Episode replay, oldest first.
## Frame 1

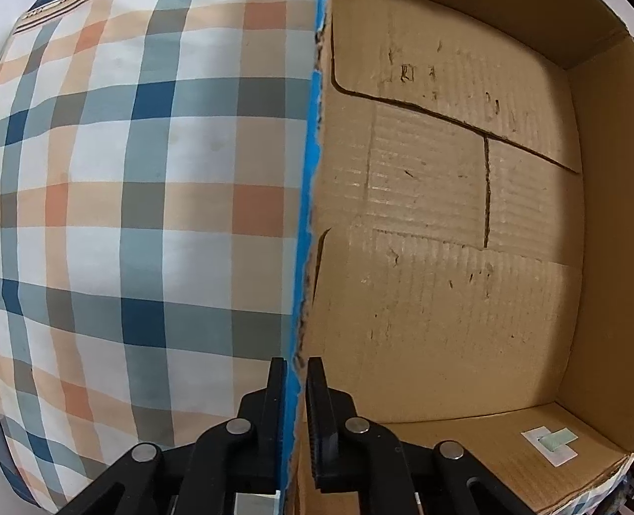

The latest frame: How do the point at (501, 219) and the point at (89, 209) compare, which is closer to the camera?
The point at (89, 209).
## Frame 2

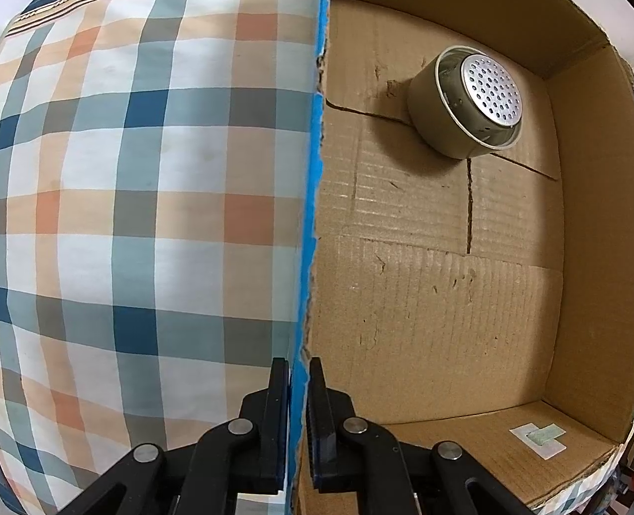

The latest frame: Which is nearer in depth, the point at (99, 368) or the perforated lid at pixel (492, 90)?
The perforated lid at pixel (492, 90), by the look of it.
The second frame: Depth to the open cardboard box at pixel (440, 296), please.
Depth: 193mm.
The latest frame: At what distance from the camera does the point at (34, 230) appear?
The camera is 151mm from the point at (34, 230).
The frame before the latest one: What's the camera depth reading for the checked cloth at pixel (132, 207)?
Maybe 166mm.
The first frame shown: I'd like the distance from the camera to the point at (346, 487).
The camera is 61mm from the point at (346, 487).
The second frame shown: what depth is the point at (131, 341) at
166mm from the camera.
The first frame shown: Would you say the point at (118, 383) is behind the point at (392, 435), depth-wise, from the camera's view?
Yes.
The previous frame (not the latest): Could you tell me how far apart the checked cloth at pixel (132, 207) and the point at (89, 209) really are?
roughly 35mm
